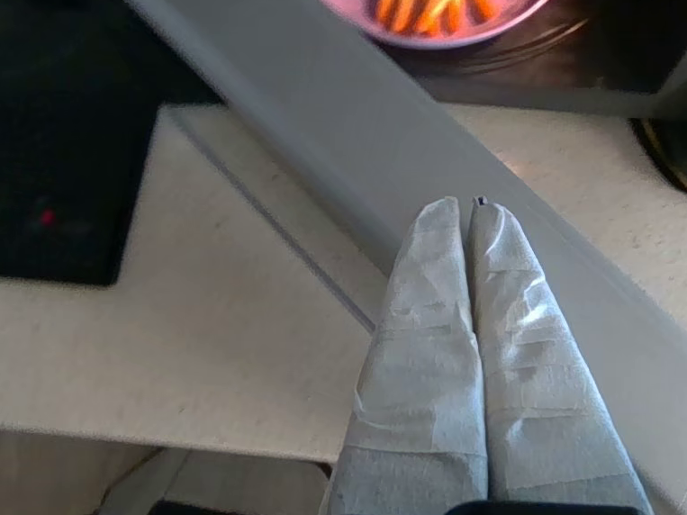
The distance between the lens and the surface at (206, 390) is thirty-eight centimetres.
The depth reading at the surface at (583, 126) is thirty-seven centimetres.
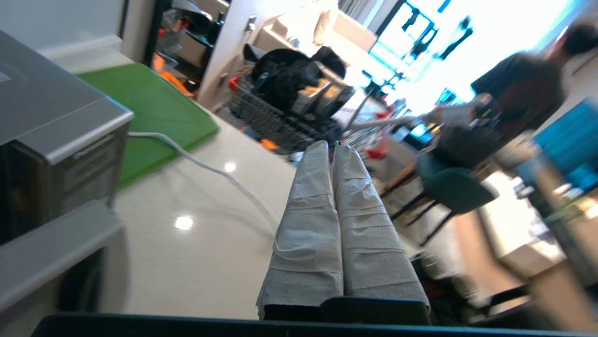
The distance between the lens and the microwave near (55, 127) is twenty-eight centimetres.
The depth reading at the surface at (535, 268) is two hundred eighty-six centimetres.
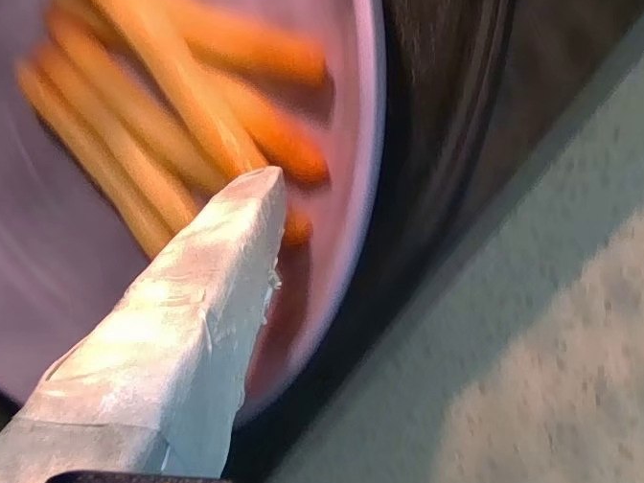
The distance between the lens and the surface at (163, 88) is fifteen centimetres.
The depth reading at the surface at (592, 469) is eighteen centimetres.
